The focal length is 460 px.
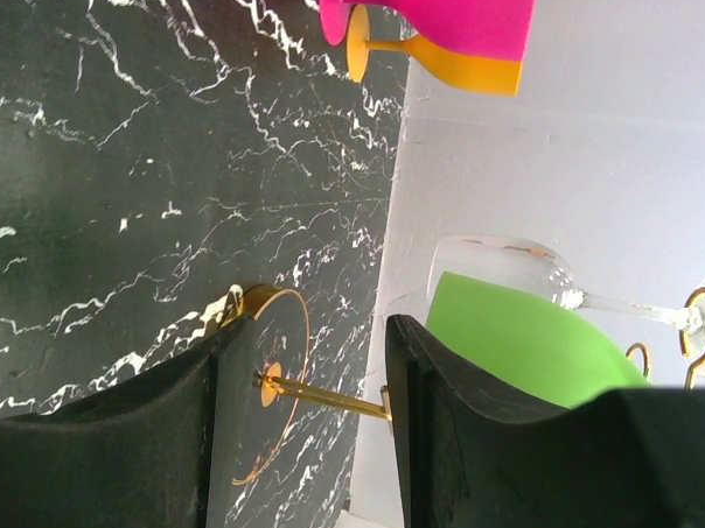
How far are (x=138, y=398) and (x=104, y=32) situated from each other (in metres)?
0.171

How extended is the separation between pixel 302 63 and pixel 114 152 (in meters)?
0.208

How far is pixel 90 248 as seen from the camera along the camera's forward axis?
19.6 cm

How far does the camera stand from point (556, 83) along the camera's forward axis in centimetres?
71.3

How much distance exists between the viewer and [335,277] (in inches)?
21.94

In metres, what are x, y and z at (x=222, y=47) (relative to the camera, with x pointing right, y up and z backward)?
(-0.074, 0.124, -0.260)

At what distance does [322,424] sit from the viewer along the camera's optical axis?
618 millimetres

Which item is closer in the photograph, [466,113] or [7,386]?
[7,386]

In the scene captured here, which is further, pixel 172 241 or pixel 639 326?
pixel 639 326

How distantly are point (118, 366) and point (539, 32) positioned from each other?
74.8 centimetres

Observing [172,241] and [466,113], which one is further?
[466,113]

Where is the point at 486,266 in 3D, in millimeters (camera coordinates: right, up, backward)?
(87, -2, -301)

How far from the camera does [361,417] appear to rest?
0.884 meters

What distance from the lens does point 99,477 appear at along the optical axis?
52mm

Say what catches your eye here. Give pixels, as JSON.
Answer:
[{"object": "green glass", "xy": [521, 349]}]

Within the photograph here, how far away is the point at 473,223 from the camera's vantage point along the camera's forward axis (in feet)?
2.556

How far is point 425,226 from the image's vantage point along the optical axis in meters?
0.796

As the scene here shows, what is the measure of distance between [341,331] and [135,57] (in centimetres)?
47.1
